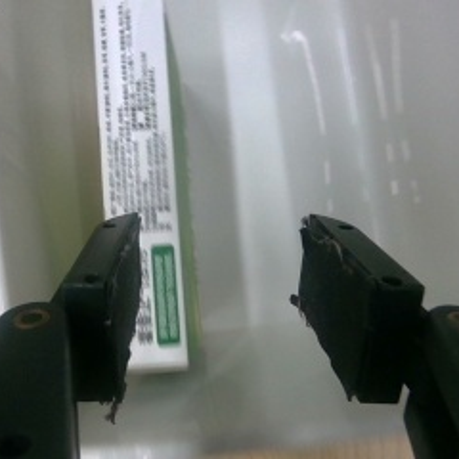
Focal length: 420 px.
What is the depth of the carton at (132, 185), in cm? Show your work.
Actual size ≈ 2.7 cm
Opposite edges: (102, 188), (176, 183)
Size in pixels = √((176 - 102)² + (188 - 183)²) = 74 px
Depth = focal length × actual size / size in pixels = 420 × 2.7 / 74 = 15.3 cm
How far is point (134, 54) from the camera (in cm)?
15.3
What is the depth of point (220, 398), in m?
0.24
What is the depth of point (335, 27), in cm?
25.1
